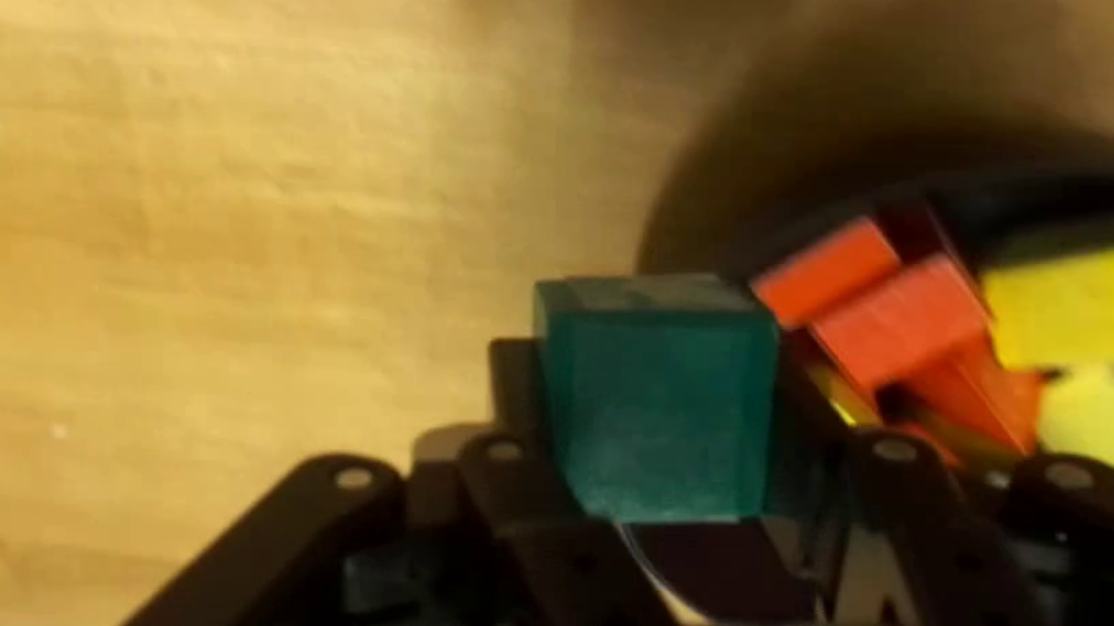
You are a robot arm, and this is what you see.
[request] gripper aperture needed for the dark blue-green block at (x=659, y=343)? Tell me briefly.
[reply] The width of the dark blue-green block at (x=659, y=343) is 3 centimetres.
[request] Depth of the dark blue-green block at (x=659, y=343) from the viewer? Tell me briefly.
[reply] The dark blue-green block at (x=659, y=343) lies at roughly 14 centimetres from the camera.
